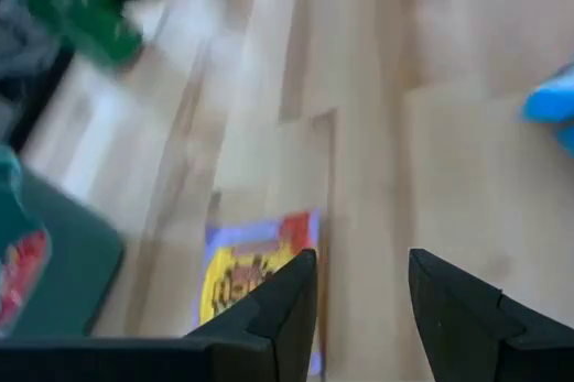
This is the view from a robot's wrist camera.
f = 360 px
How far do I need to slide sideways to line up with the teal bin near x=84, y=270?
(1) 0.158 m right (2) 0.158 m left
(2)

What's the z-distance of the teal bin from the camera?
(1) 0.210 m (2) 0.046 m (3) 0.098 m
(1)

How far vertically does the teal bin sit from the gripper's forward line, in the gripper's own frame?
(1) 0.055 m down (2) 0.055 m up
(1)

